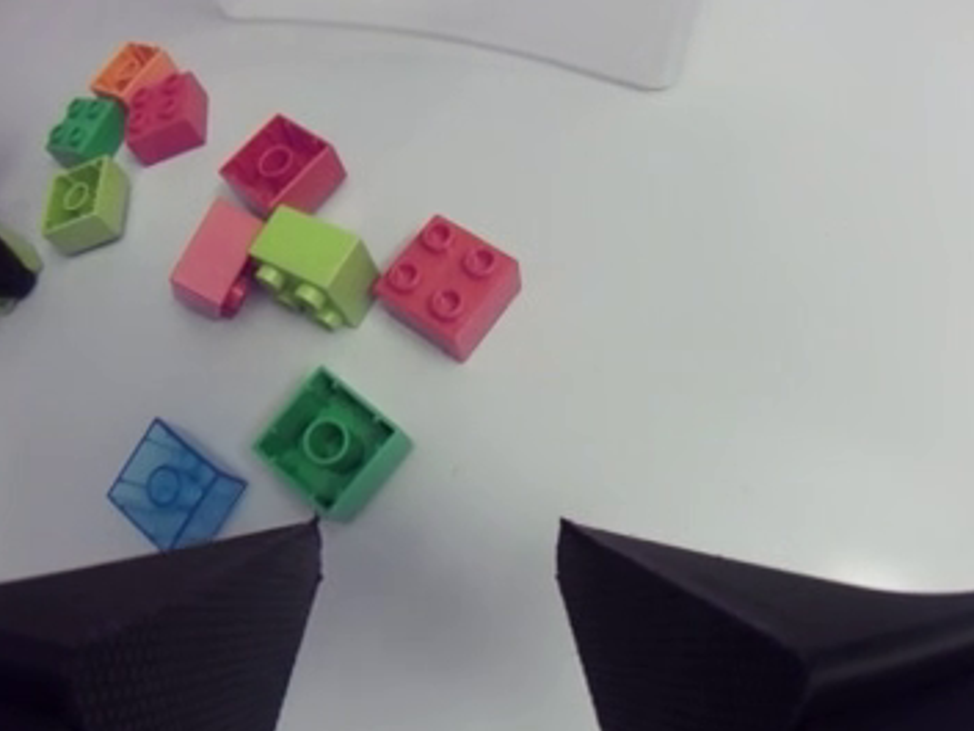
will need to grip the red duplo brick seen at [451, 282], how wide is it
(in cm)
4 centimeters

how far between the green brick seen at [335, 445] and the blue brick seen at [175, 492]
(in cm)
5 centimeters

